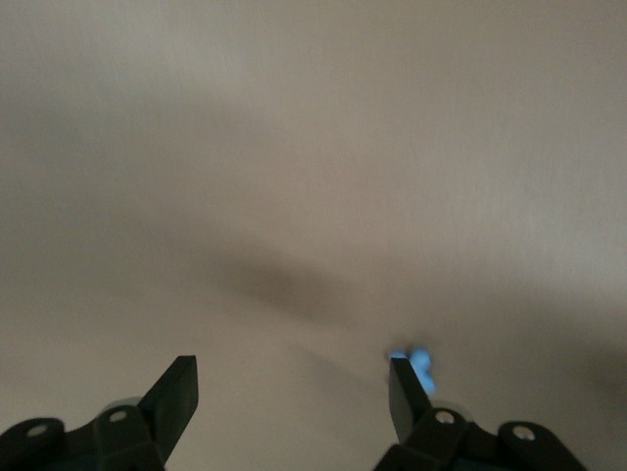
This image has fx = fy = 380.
Q1. In this photo, does the point at (128, 91) lie less than 10 cm from the point the shot was taken from? Return JSON.
A1. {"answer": false}

Q2. How much distance separates the camera from the point at (33, 316) (centimetres)? No need to be exact. Return JSON.
A2. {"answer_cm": 23}

Q3. How far does the point at (200, 249) sit from the point at (538, 87) (centimetres)? No need to be exact. Return JSON.
A3. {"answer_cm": 20}

Q4. What's the distance to the point at (317, 194) from the camera position (centimetres)? No need to be exact. Return JSON.
A4. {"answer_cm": 21}

Q5. I need the actual distance from the point at (546, 395) to the point at (317, 194), not the on-screen one. (in centimetres) No need to be exact. Return JSON.
A5. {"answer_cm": 18}

